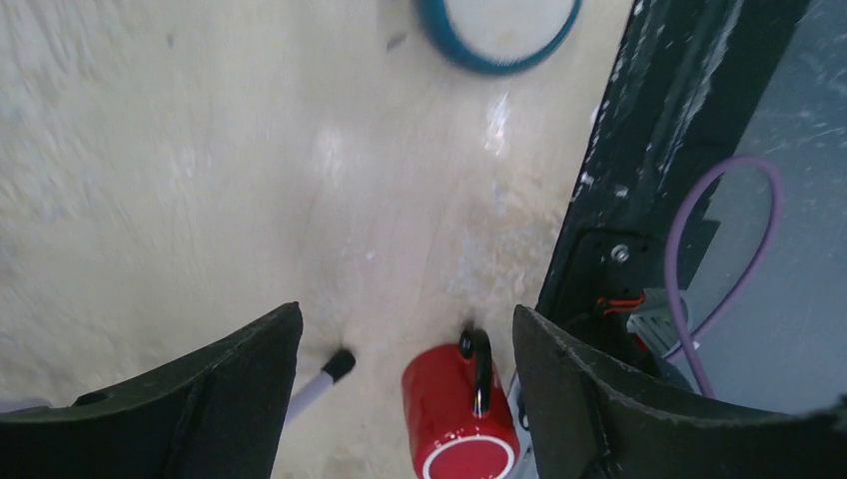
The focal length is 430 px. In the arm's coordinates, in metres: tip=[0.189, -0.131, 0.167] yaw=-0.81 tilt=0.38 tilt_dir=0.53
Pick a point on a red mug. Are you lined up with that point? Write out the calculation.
Red mug: at (462, 438)
Going straight down, the gripper lands at: (394, 170)
Error right in the image ≈ 0.043 m
Error up in the image ≈ -0.171 m
Image right, in the arm's axes = (cos(yaw), sin(yaw)) = (cos(-0.81), sin(-0.81)) = (0.689, -0.724)
Image up, in the arm's axes = (-sin(yaw), cos(yaw)) = (0.724, 0.689)
Move = error right * image right + error up * image up = 0.043 * (0.689, -0.724) + (-0.171) * (0.724, 0.689) = (-0.094, -0.149) m
New position = tip + move = (0.189, -0.131) + (-0.094, -0.149) = (0.095, -0.280) m
Length of the move = sqrt((-0.094)^2 + (-0.149)^2) = 0.176 m
Lined up (within 0.02 m)? 0.176 >= 0.02, so no
